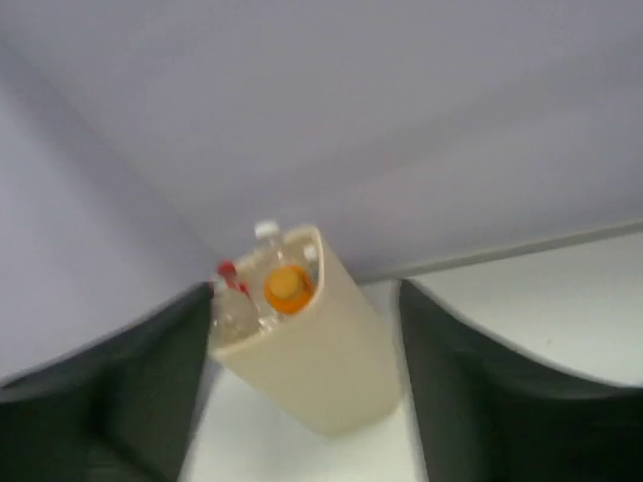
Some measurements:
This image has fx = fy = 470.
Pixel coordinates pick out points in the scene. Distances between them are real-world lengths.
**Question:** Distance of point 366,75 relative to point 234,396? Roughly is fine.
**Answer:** Looks like 663 mm.

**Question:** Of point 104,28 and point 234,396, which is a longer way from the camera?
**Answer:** Point 234,396 is the farther one.

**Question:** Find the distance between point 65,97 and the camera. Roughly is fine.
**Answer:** Around 902 mm.

